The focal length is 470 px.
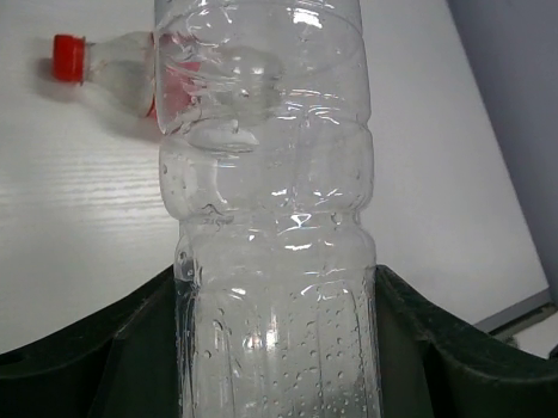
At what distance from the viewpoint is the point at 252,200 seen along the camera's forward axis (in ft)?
0.529

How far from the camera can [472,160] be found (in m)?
0.644

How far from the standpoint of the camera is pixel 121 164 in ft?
1.094

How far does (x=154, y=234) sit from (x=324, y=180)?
0.193 metres

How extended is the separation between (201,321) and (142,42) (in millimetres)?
244

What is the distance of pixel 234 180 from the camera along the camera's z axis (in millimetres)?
160

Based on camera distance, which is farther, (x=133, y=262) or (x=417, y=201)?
(x=417, y=201)

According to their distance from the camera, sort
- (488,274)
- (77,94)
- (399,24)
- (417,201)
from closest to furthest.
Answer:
(77,94)
(417,201)
(488,274)
(399,24)

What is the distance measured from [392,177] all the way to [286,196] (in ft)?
1.232

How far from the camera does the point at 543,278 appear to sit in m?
0.668

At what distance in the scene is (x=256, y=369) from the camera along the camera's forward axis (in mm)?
140

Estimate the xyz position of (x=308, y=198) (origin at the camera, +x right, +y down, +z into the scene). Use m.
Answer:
(0.011, -0.004, 0.167)

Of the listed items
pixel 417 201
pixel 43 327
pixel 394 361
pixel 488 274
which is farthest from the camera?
pixel 488 274

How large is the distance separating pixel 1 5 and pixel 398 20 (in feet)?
1.601

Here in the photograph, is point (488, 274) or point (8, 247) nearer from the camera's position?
point (8, 247)

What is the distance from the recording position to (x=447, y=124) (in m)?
0.631

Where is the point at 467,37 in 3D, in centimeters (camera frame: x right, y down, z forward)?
(31.3, -28.4, 76.4)

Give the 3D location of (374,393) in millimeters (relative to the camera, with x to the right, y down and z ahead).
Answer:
(30, 58, 144)

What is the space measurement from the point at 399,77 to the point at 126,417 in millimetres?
579

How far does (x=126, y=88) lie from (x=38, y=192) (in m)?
0.089

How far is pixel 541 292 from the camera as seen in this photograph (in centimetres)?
65.4

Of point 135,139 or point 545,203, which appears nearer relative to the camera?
point 135,139

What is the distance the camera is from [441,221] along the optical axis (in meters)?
0.551
